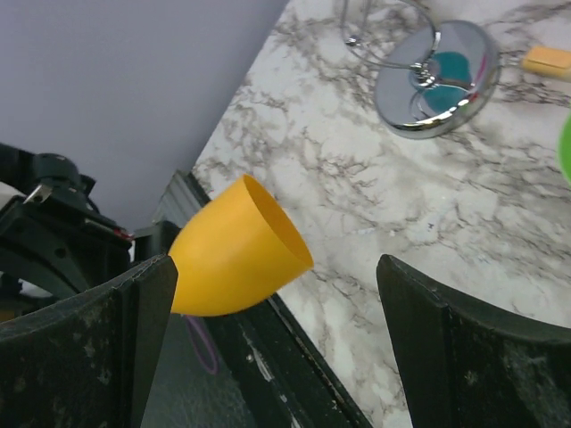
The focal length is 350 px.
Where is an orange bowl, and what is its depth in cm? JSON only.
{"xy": [236, 251], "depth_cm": 21.3}
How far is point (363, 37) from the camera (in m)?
0.528
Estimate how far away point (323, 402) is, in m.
0.427
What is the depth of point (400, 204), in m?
0.421
